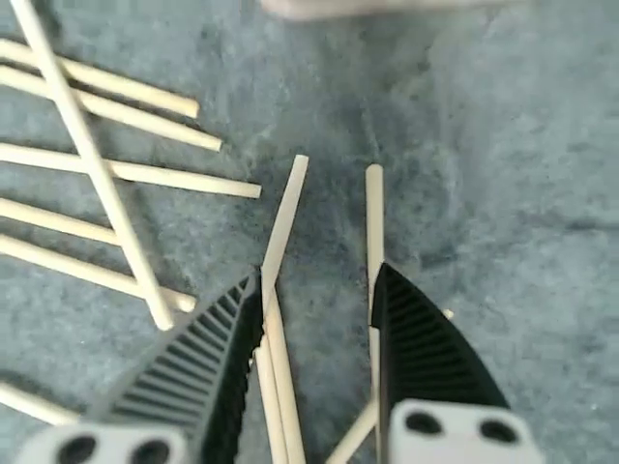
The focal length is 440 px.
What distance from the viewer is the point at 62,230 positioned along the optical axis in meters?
0.149

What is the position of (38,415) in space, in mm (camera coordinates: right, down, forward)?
(-86, 62, 145)

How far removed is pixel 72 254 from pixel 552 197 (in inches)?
6.54

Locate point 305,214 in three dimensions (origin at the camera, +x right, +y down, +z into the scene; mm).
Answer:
(2, -5, 149)

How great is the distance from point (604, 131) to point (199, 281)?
14.7cm

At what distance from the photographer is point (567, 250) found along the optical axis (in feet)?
0.503

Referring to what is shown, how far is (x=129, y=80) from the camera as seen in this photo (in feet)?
0.487

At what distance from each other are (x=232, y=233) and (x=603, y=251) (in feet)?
0.421

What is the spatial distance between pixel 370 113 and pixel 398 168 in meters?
0.021

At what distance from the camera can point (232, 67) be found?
146 millimetres

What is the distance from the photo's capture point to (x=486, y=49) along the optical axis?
0.148 meters

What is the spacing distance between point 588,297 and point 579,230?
0.024 metres

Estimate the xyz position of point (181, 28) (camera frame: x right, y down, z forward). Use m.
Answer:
(-0.039, -0.066, 0.146)

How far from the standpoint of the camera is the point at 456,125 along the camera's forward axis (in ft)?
0.491

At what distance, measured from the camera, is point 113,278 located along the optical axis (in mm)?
147

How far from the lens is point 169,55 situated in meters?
0.147

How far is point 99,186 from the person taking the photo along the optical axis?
143mm

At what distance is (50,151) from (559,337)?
7.39 inches
